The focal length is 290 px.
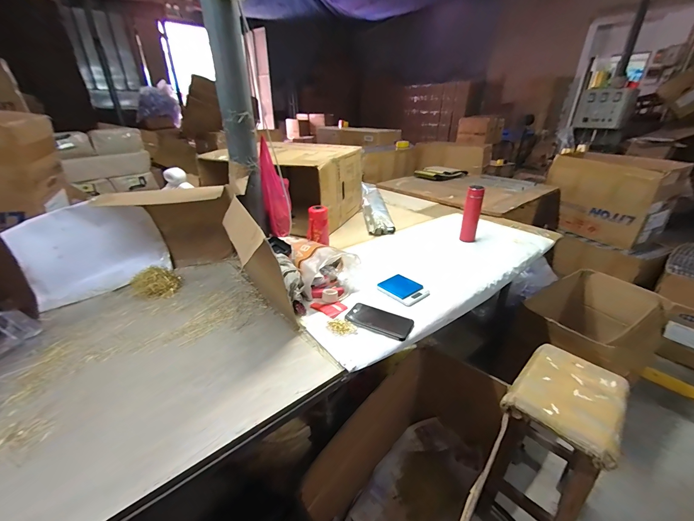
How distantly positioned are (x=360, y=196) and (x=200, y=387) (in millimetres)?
1223

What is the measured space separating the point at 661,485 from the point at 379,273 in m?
1.52

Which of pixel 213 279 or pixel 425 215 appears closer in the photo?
pixel 213 279

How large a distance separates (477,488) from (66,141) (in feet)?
8.90

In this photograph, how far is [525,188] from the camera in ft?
6.43

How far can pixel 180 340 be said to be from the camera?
71.1cm

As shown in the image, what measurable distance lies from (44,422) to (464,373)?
111.4cm

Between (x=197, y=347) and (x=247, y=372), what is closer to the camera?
(x=247, y=372)

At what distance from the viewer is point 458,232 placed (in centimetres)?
132.8

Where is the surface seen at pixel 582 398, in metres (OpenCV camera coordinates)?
(0.647, 0.378, 0.811)

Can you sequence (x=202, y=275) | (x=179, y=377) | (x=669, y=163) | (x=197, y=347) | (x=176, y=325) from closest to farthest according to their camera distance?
(x=179, y=377) → (x=197, y=347) → (x=176, y=325) → (x=202, y=275) → (x=669, y=163)

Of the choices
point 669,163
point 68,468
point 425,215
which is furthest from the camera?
point 669,163

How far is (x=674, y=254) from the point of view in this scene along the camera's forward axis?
1783 mm

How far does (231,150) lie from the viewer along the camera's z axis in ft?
2.87

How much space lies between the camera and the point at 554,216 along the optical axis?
7.178 feet

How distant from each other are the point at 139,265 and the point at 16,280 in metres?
0.30

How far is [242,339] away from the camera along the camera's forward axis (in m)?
0.71

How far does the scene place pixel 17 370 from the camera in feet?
2.08

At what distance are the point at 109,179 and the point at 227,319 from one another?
187.3cm

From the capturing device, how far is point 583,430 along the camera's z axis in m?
0.72

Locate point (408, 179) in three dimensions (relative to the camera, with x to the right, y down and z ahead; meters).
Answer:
(0.449, -0.588, 2.139)

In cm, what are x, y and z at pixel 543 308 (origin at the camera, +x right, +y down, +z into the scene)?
(99.0, 24.1, 148.7)

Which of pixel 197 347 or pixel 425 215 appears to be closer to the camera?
pixel 197 347
